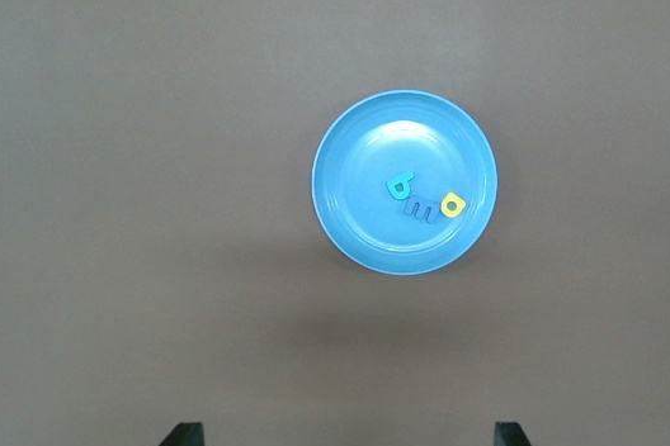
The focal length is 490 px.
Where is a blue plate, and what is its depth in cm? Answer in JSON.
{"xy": [405, 169], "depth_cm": 53.8}
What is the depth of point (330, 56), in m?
0.517
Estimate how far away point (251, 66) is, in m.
0.519
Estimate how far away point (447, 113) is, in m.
0.515
